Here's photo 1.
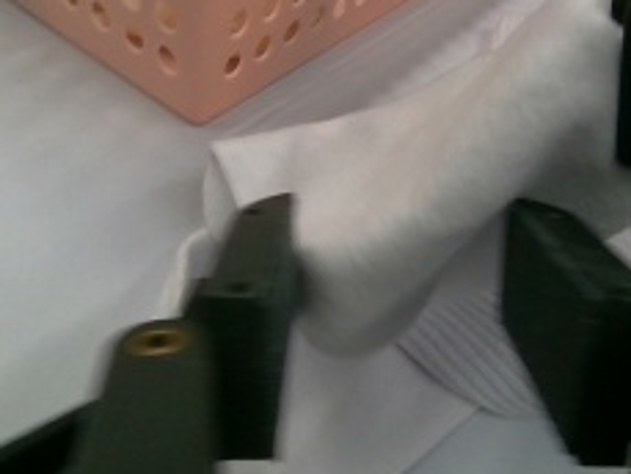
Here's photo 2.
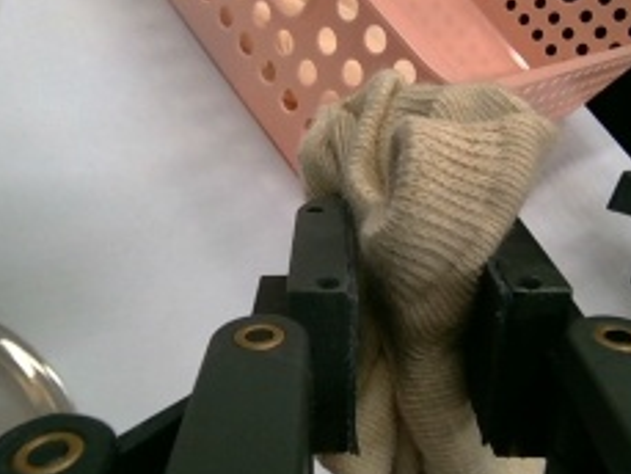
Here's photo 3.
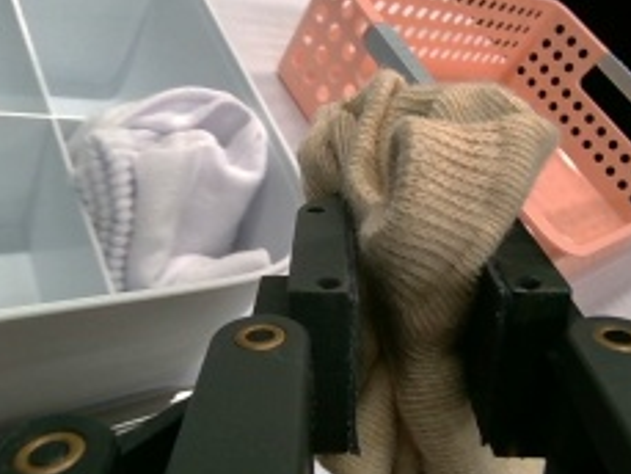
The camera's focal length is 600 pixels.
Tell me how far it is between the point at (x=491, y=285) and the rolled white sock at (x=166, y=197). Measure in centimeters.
12 centimetres.

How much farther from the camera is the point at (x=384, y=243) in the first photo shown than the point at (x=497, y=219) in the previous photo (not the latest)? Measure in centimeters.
2 centimetres.

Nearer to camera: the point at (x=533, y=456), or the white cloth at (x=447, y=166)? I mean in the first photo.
The white cloth at (x=447, y=166).

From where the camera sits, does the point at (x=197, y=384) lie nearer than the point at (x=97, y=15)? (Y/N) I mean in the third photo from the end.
Y.

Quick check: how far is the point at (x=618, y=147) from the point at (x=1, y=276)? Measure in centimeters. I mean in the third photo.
46 centimetres.

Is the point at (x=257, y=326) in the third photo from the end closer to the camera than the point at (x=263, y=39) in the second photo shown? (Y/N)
Y.

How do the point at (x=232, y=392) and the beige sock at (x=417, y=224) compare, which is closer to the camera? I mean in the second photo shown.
The point at (x=232, y=392).

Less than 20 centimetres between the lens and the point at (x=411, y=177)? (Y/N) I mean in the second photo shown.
Y.

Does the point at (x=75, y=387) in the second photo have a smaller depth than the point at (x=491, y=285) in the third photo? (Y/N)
N.

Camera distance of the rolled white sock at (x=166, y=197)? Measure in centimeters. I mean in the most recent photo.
18 centimetres.

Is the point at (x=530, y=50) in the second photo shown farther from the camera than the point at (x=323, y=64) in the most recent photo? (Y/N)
Y.

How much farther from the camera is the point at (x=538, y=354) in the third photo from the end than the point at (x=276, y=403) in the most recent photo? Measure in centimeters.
3 centimetres.

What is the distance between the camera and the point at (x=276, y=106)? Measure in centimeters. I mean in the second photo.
24 centimetres.

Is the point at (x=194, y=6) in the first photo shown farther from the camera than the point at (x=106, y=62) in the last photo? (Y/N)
N.

